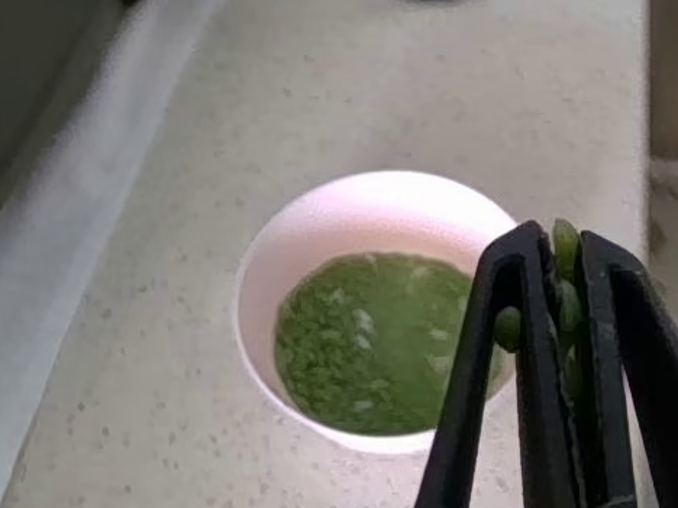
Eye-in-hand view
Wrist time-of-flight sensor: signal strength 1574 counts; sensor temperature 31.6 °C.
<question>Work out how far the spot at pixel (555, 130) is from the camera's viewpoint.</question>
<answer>17.7 inches</answer>
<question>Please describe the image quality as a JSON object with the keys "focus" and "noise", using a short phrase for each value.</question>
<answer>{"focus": "somewhat soft", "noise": "visible grain"}</answer>
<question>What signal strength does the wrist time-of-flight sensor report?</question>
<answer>1574 counts</answer>
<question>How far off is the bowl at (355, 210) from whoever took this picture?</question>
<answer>15.6 inches</answer>
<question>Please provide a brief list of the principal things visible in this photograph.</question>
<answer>Bowl, green contents, black gripper, speckled countertop</answer>
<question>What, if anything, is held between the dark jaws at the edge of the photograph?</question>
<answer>Small green pieces</answer>
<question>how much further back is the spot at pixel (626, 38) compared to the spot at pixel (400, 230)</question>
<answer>3.0 inches</answer>
